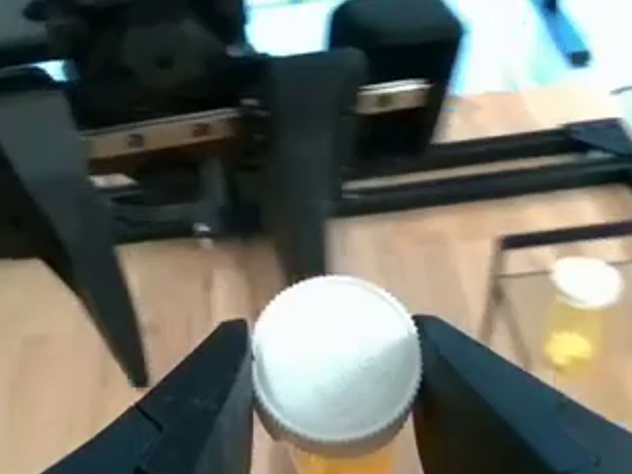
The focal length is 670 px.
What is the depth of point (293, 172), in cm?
17.0
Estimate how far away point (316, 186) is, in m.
0.167
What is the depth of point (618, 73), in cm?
223.8
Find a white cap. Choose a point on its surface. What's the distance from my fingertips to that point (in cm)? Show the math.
Where the fingertips would meet: pixel (336, 346), depth ≈ 10.9 cm
White cap: pixel (334, 341), depth ≈ 9.9 cm
Forward = object depth - fingertip depth = 9.9 - 10.9 = -1.0 cm
Right of the fingertips ≈ -0.1 cm
Down from the fingertips ≈ -0.2 cm
Total distance = √(forward² + right² + down²) = √((-1.0)² + (-0.1)² + (-0.2)²) = 1.0 cm
